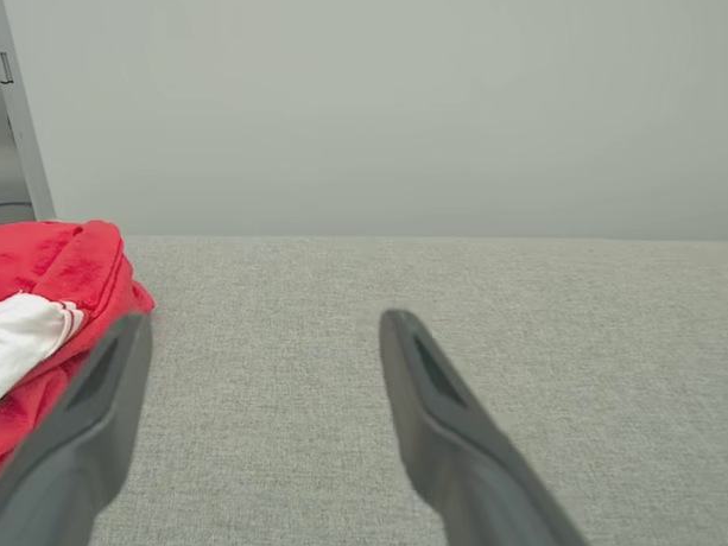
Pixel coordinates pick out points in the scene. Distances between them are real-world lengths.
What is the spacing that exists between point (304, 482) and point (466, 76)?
1.586 ft

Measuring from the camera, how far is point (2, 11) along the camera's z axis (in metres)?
0.556

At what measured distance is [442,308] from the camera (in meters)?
0.384

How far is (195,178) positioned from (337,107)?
185mm

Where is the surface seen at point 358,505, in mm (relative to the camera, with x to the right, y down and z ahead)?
(-2, 101, 254)

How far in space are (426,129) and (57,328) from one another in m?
0.487

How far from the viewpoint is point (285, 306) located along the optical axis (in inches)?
14.59

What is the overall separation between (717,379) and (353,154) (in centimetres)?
41.8

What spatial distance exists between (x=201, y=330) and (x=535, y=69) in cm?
45.2

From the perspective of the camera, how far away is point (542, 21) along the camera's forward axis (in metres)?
0.598

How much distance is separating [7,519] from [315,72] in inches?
23.63

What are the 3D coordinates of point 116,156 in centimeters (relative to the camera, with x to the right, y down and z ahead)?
(-29.0, -14.1, 65.1)

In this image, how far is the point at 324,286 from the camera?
39.5 cm

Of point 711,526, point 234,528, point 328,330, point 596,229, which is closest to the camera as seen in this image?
point 234,528

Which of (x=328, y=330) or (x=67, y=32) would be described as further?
(x=67, y=32)

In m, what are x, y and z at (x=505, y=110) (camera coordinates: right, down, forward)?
(0.142, -0.167, 0.644)

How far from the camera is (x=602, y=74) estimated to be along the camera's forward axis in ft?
2.063

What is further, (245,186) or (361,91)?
(245,186)

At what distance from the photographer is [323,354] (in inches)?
13.13

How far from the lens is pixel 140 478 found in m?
0.251

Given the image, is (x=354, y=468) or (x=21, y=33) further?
(x=21, y=33)

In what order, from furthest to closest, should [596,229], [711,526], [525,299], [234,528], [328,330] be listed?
[596,229], [525,299], [328,330], [711,526], [234,528]

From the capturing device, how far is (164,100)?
2.023ft
